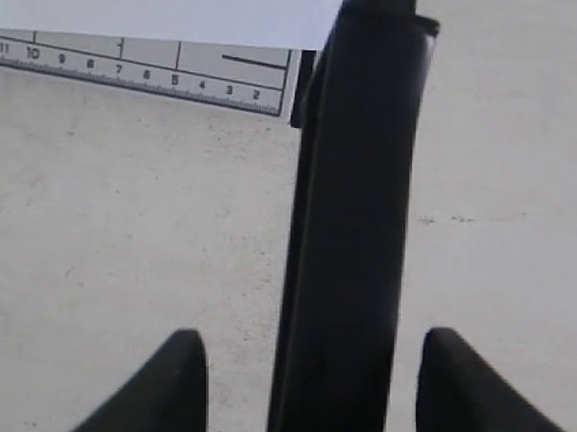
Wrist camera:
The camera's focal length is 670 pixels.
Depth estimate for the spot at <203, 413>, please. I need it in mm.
About 111 millimetres.
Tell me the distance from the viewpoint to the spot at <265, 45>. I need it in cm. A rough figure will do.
The camera is 25 centimetres from the spot at <265, 45>.
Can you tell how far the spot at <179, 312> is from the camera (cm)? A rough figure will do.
About 31 centimetres from the camera.
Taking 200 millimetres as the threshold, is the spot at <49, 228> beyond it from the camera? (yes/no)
yes
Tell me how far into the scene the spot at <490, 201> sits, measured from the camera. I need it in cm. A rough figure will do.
Estimated at 30 centimetres.
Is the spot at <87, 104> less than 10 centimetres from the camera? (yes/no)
no
